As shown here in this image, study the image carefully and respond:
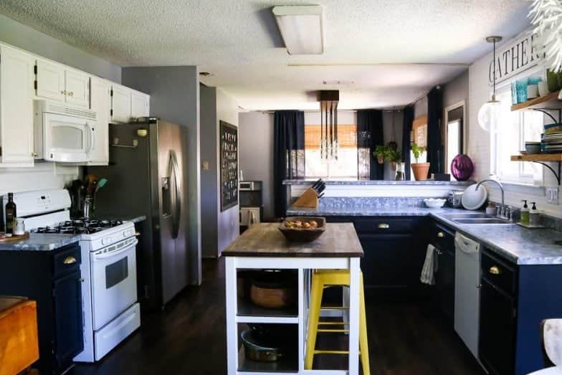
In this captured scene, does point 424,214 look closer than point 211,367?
No

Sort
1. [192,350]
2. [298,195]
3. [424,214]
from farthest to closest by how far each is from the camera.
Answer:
[298,195] > [424,214] > [192,350]

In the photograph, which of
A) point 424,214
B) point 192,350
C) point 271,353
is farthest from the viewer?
point 424,214

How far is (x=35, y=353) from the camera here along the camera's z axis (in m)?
1.09

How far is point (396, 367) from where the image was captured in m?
2.56

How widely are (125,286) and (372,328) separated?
198 centimetres

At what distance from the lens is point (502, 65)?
3372 mm

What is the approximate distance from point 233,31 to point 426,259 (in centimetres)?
251

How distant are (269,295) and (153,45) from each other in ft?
8.24

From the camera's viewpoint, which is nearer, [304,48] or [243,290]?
[243,290]

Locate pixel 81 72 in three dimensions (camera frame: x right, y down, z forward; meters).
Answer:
(-1.58, -0.91, 3.21)

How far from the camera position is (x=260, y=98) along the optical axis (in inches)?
260

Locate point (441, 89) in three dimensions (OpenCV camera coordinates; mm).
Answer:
(2192, -1342, 5207)

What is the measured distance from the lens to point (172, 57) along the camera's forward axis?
3.96 m

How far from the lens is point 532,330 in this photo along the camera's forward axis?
6.54 ft

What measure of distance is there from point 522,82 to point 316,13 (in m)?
1.51

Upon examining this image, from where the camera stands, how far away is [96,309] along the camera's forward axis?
280cm

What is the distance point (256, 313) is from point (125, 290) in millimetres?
1414

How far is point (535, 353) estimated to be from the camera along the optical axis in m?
2.00

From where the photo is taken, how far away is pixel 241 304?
93.7 inches

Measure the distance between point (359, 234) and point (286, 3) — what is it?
2.08 metres

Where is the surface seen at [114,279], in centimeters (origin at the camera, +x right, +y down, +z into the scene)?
(-123, 68, 302)

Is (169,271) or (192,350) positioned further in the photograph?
(169,271)
